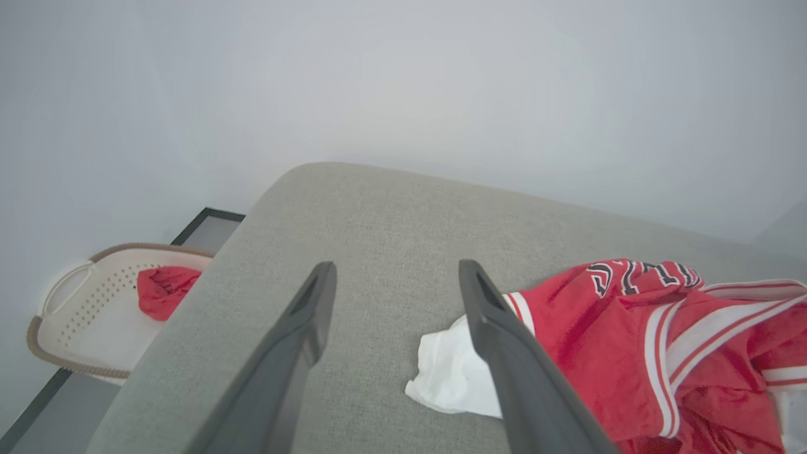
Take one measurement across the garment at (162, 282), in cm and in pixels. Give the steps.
Actual size ≈ 9.8 cm
Endpoints: (142, 310), (175, 266)
Size in the image = √((175 - 142)² + (310 - 266)²) = 55 px
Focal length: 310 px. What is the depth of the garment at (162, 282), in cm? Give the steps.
Depth = focal length · actual size / size in the image = 310 · 9.8 / 55 = 55.2 cm
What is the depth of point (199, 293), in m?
0.32
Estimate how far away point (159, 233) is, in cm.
72.4
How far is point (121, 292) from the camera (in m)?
0.60
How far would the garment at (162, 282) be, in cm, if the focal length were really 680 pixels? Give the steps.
Depth = focal length · actual size / size in the image = 680 · 9.8 / 55 = 121.2 cm
